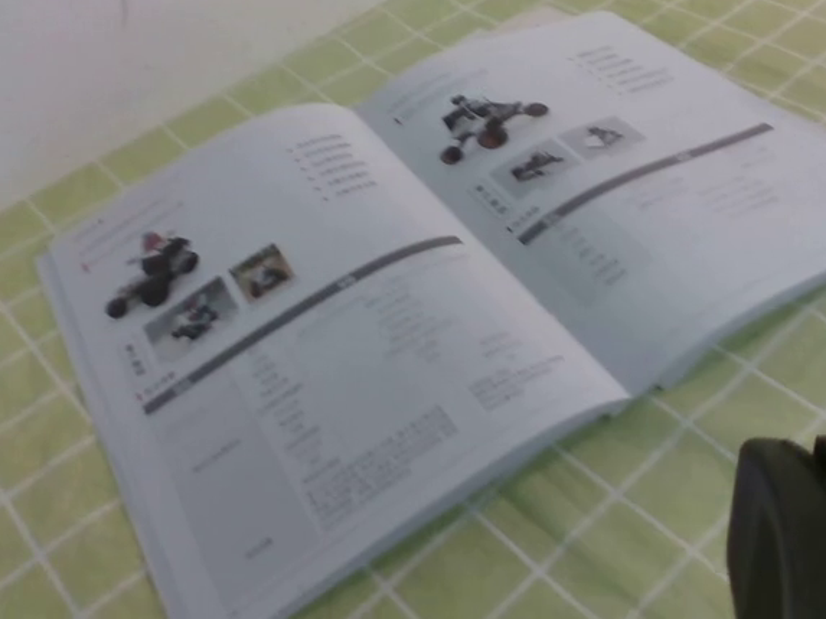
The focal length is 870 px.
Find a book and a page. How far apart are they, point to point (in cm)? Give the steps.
Book: at (343, 315), depth ≈ 43.2 cm
Page: at (312, 362), depth ≈ 41.9 cm
Offset in the image plane ≈ 2.6 cm
Depth offset = 43.2 − 41.9 = 1.3 cm
Total distance = √(offset in the image plane² + depth offset²) = √(2.6² + 1.3²) = 2.9 cm
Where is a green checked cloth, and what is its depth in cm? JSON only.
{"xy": [610, 528], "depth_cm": 37.1}
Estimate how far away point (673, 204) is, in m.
0.476
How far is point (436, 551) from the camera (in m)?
0.371
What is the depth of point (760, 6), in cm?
64.1
